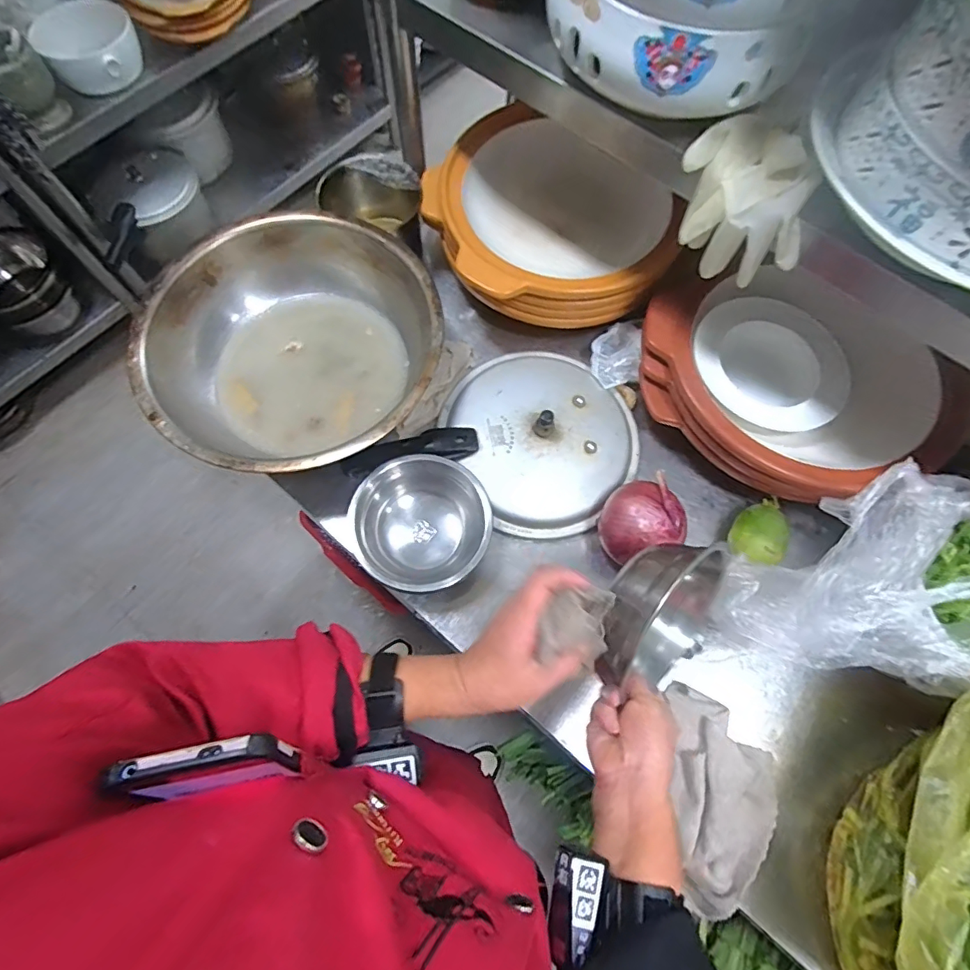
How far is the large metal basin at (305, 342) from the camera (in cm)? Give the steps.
Opposite edges: (129, 344), (442, 342)
True size ≈ 43.3 cm
Size in pixels = √((442 - 129)² + (344 - 342)²) = 313 px
Focal length ≈ 500 px
Distance = focal length × true size / size in pixels = 500 × 43.3 / 313 = 69.2 cm
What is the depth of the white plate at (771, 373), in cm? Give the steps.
Opposite edges: (695, 364), (849, 364)
True size ≈ 20.6 cm
Size in pixels = 849 - 695 = 154 px
Distance = focal length × true size / size in pixels = 500 × 20.6 / 154 = 66.9 cm
